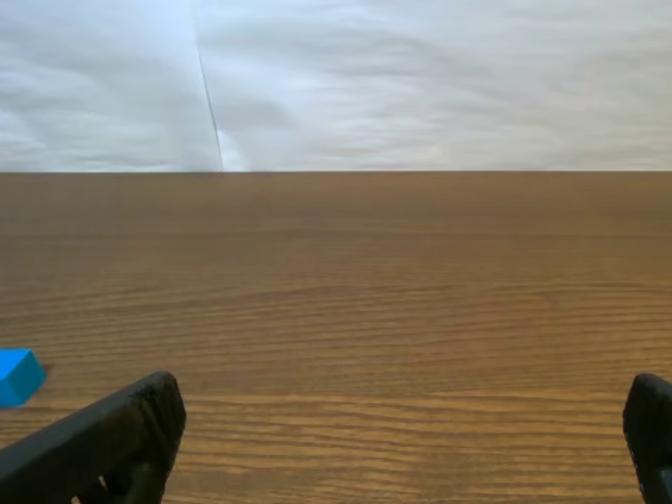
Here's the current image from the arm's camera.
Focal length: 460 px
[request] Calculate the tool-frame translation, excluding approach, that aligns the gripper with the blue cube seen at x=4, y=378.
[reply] left by 10.1 in, then down by 5.2 in
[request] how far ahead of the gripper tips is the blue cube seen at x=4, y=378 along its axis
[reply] 5.5 in
